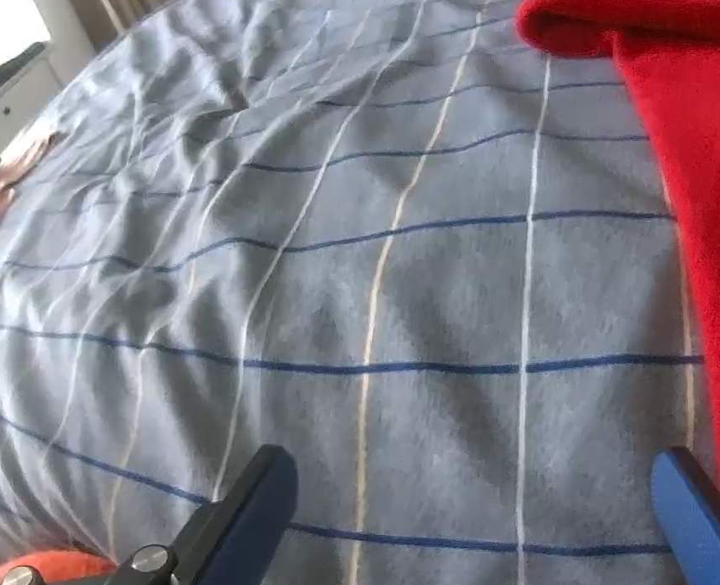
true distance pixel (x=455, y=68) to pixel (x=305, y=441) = 0.216 metres
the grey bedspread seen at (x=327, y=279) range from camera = 0.187 metres
